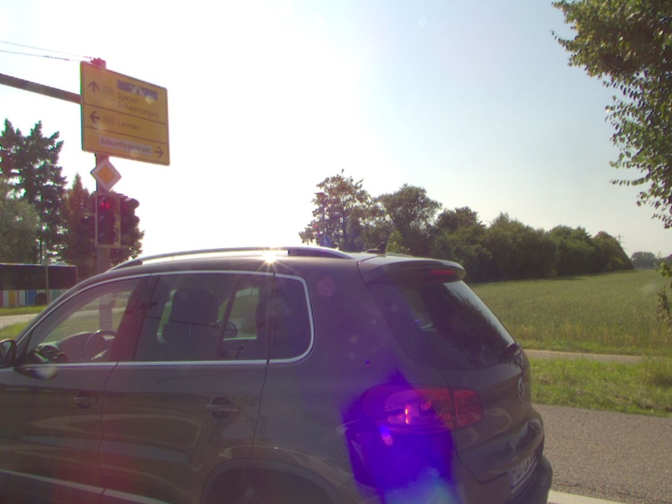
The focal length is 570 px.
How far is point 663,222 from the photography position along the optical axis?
28.9ft

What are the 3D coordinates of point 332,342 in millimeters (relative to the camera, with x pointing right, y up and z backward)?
(-14, -357, -2344)

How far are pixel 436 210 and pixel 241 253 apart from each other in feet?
161

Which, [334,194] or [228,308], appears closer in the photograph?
[228,308]

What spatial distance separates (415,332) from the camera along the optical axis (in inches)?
91.4

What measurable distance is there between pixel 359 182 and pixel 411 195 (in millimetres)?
24946

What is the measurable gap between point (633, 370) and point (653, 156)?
132 inches

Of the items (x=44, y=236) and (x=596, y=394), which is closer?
(x=596, y=394)

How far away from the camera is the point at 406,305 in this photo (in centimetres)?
250

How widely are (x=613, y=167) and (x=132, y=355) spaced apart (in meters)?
8.59

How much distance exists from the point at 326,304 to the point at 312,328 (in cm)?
11

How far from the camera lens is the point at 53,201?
60.5 metres

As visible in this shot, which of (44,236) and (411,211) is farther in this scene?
(44,236)

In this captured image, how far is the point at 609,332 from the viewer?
1461cm

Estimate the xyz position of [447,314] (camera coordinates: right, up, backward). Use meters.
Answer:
(0.50, -0.27, -2.55)

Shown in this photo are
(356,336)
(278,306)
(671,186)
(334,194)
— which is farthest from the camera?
(334,194)

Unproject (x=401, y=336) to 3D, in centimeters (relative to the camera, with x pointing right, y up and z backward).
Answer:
(26, -33, -231)

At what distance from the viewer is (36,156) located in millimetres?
62010

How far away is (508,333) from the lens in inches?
113

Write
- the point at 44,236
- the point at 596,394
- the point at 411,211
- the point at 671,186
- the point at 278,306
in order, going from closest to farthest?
1. the point at 278,306
2. the point at 596,394
3. the point at 671,186
4. the point at 411,211
5. the point at 44,236

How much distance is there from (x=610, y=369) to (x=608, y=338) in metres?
5.28

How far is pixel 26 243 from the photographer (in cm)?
4801

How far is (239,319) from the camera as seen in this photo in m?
2.64
